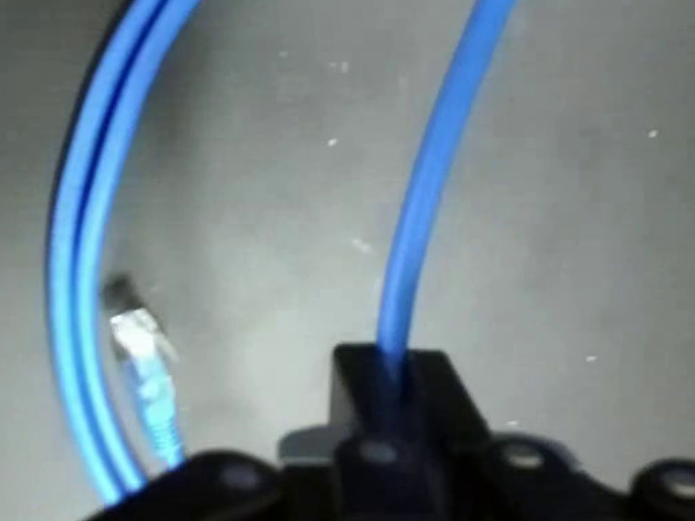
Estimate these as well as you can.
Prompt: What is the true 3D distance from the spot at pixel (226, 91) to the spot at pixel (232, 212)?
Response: About 3.0 centimeters

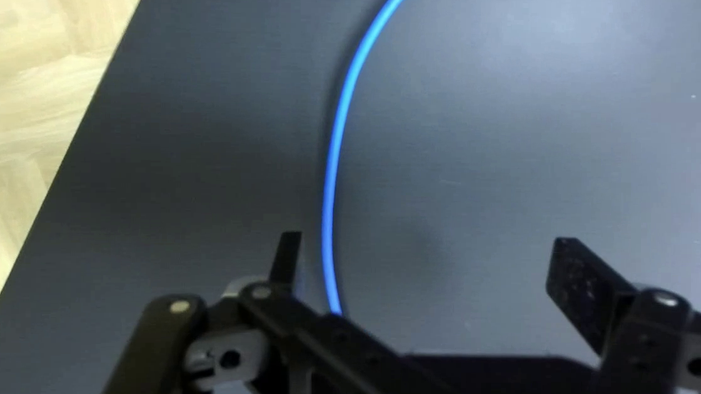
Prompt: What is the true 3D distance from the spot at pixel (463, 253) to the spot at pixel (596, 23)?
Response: About 13.8 centimeters

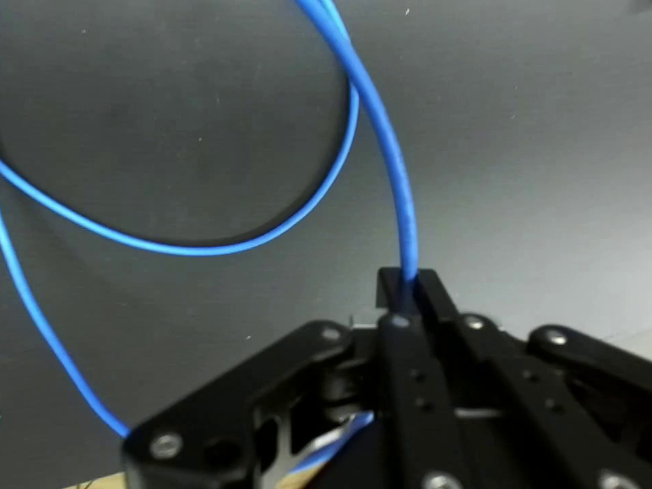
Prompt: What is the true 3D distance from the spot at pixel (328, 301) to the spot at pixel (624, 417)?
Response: About 31.6 centimeters

